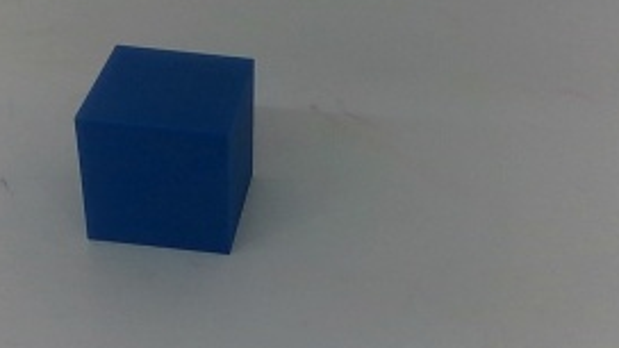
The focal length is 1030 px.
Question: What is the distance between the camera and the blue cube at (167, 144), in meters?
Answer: The blue cube at (167, 144) sits 0.342 meters from the camera.

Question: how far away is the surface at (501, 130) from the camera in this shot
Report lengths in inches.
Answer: The depth of the surface at (501, 130) is 17.7 inches.

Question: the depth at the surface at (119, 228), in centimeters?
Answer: The z-distance from the camera to the surface at (119, 228) is 36.7 centimeters.

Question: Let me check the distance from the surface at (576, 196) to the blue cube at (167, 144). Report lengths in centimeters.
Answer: Between the surface at (576, 196) and the blue cube at (167, 144), the distance is 17.1 centimeters.

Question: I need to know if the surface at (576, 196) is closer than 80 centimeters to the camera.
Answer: Yes.

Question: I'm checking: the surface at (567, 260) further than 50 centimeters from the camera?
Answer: No.

